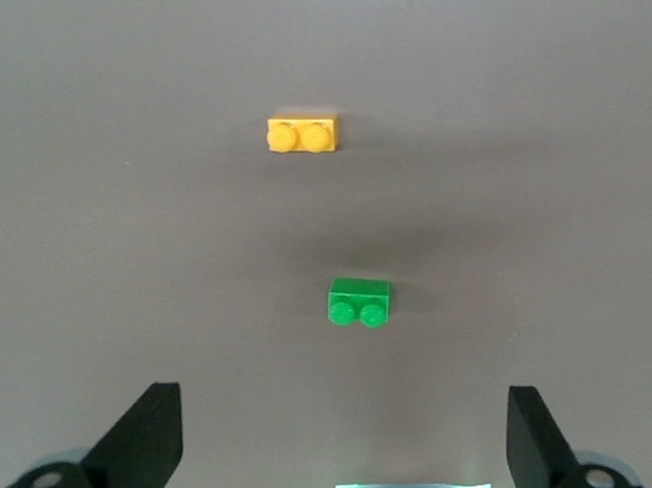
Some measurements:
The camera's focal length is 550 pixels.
### left shift needed to align gripper with the yellow block at (x=290, y=131)?
Yes.

### Teleop check — nudging the hand 7 in forward, would it still be short of the yellow block at (x=290, y=131)?
Yes.

### Are the gripper fingertips closer than 40 in to the green brick at (x=354, y=298)?
Yes.

